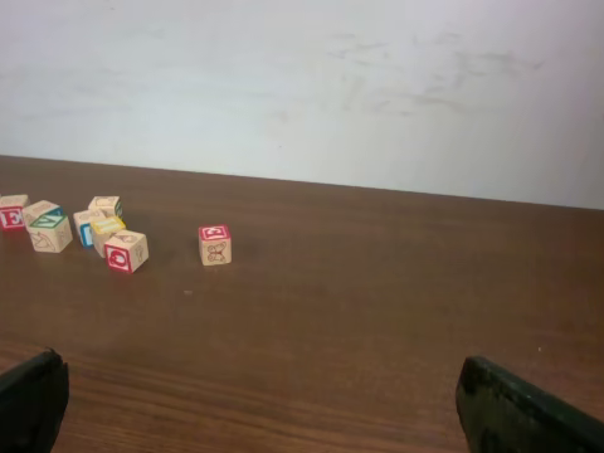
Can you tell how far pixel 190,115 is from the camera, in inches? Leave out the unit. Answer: 23
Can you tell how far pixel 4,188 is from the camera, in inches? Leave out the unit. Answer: 21
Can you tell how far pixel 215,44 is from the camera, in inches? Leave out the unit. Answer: 21
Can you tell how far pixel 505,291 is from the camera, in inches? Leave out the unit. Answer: 17
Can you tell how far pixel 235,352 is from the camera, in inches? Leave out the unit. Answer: 13
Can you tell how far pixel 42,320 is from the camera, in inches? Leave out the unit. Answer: 13
